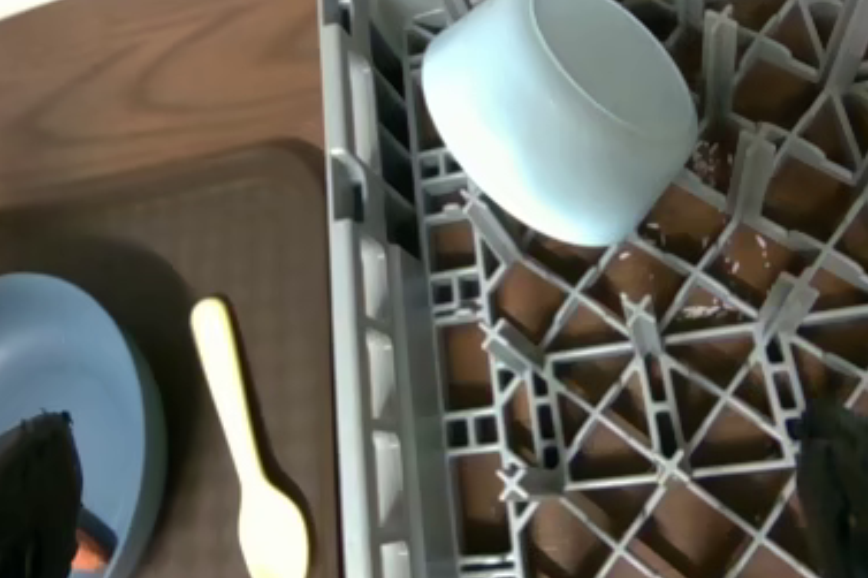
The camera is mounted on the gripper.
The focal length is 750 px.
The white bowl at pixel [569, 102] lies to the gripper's right.
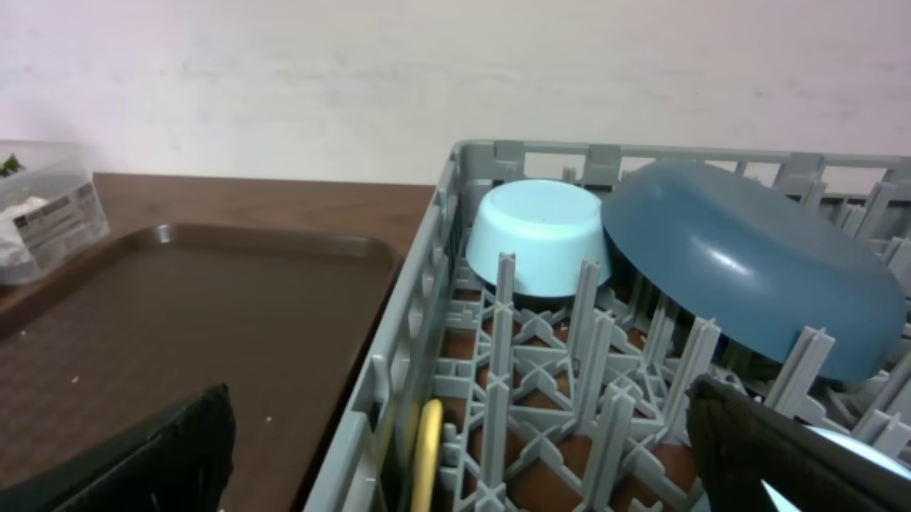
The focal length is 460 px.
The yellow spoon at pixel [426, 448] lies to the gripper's left.
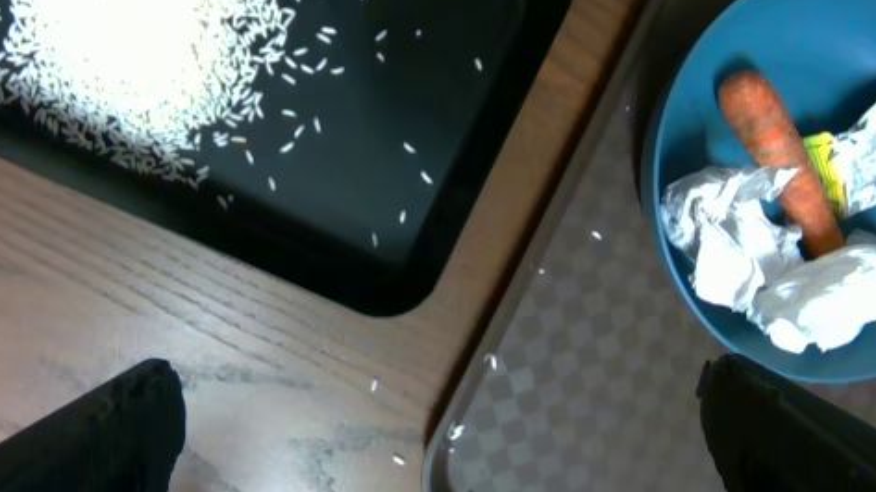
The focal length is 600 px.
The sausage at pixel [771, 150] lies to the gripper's right.
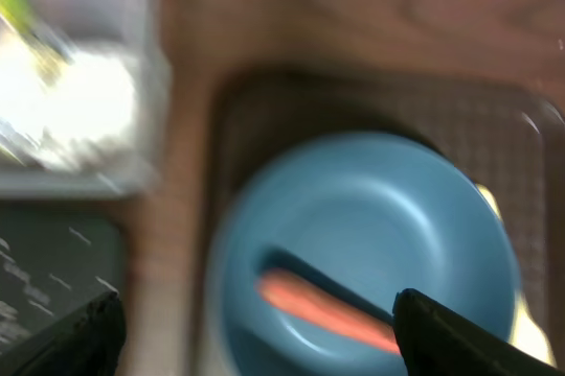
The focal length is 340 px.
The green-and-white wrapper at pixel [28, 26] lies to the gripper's left.
